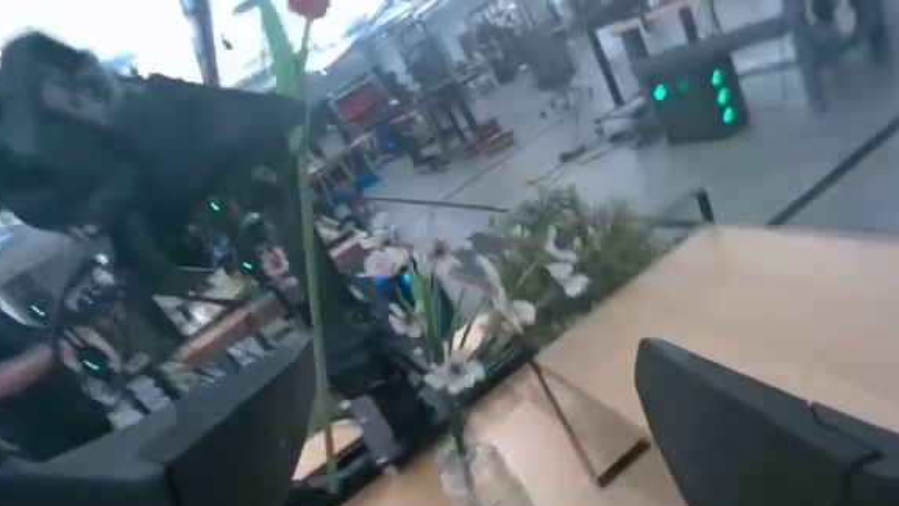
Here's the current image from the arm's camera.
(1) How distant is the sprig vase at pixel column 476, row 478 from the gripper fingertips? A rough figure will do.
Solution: 35 cm.
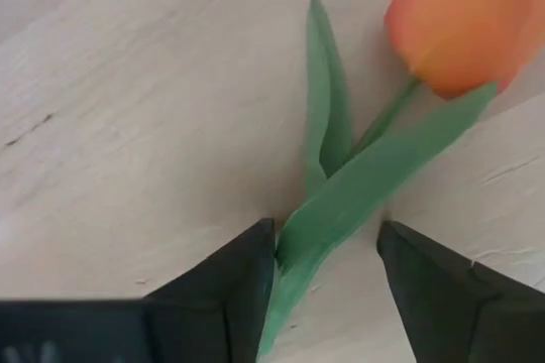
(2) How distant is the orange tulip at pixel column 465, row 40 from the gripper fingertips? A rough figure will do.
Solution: 7 cm.
